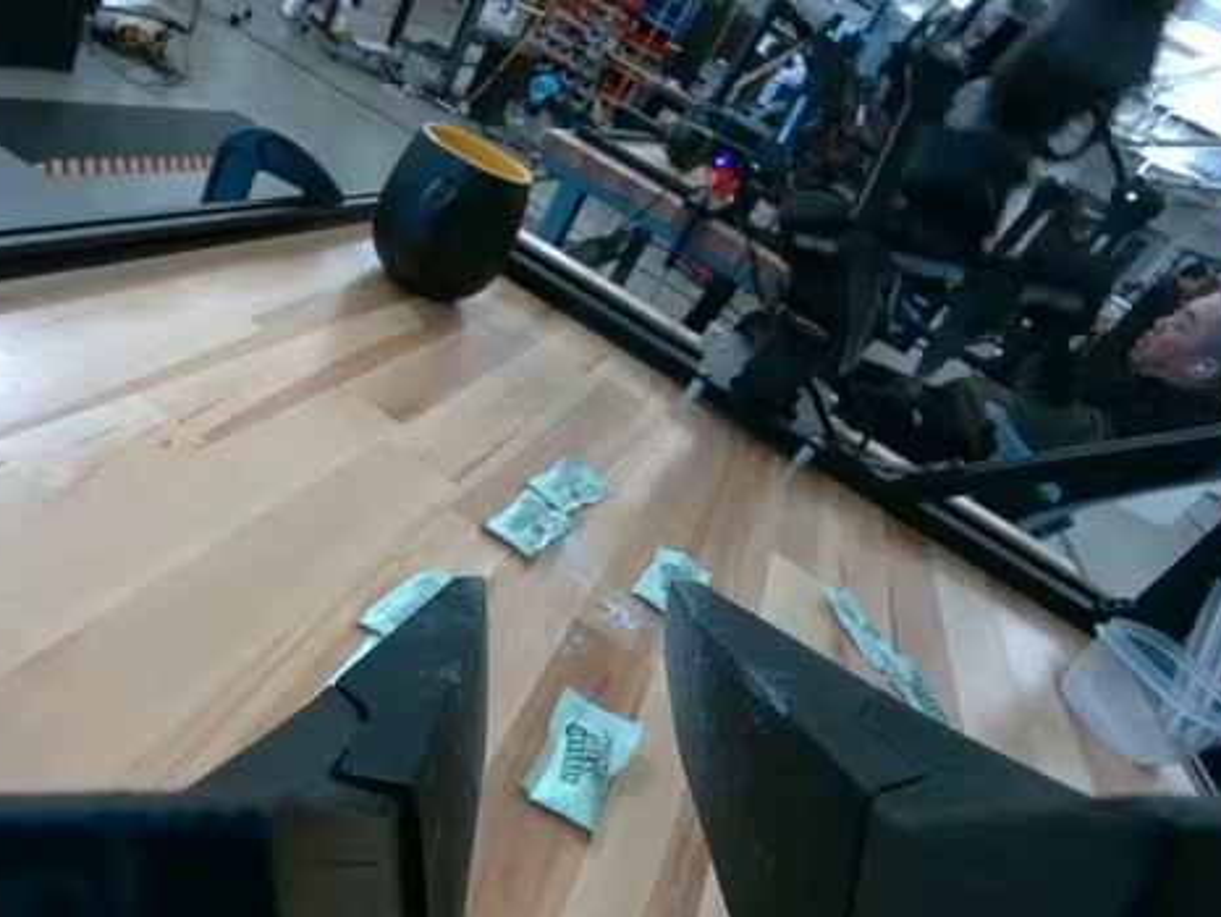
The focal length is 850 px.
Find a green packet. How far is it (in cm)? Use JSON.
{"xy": [593, 737], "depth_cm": 33.2}
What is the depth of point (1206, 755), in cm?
68.0
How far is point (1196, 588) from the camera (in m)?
0.642
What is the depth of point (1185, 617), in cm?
64.7
